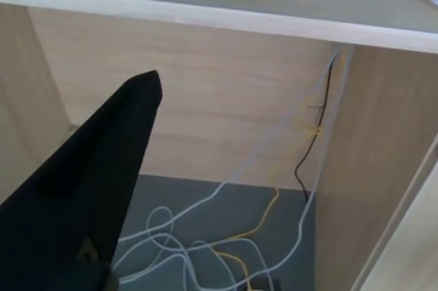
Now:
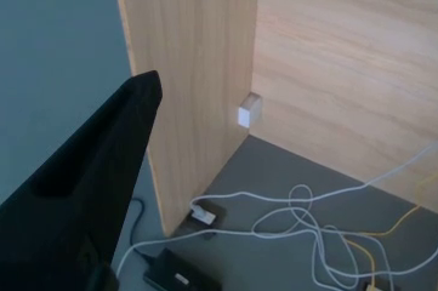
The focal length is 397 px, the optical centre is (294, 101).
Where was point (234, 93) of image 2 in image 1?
[43, 134]
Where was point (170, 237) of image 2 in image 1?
out of view
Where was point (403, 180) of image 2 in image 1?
[262, 170]
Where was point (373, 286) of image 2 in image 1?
[251, 290]
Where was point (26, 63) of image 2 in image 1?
out of view
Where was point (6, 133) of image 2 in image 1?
out of view
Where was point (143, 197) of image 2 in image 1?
out of view
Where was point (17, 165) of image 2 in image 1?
out of view
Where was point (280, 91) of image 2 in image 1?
hidden
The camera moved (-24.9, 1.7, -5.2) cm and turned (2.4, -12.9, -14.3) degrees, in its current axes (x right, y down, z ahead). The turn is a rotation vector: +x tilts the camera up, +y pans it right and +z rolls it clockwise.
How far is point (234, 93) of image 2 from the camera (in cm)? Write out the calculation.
Match in image 1: (43, 134)
Lens distortion: too large to triangulate
Depth by eye ≈ 121.6 cm
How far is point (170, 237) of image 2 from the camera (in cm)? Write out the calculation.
Match in image 1: out of view, so can't triangulate
Depth by eye ≈ 125.3 cm
